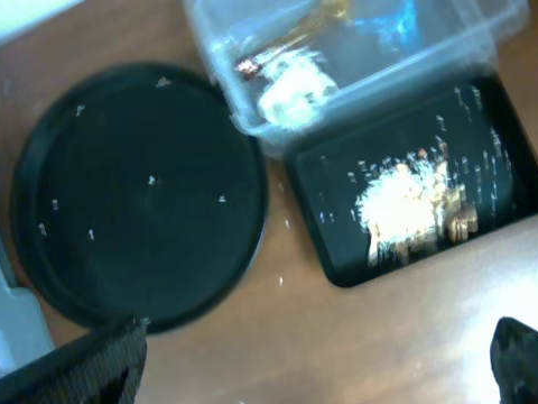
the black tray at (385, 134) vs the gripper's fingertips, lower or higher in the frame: higher
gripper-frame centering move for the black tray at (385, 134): right 84 millimeters and down 43 millimeters
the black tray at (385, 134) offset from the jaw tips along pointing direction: 383 millimeters
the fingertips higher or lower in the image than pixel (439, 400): higher
